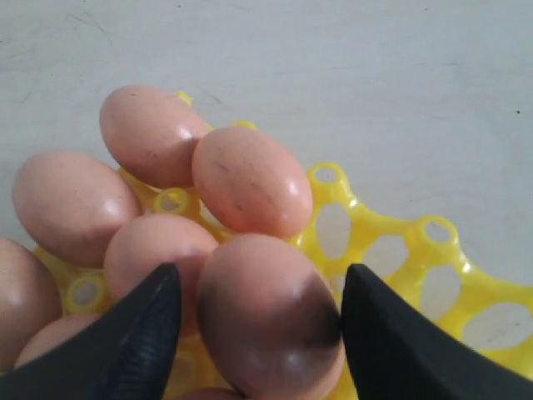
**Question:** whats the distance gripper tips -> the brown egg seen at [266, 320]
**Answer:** I estimate 1.4 cm.

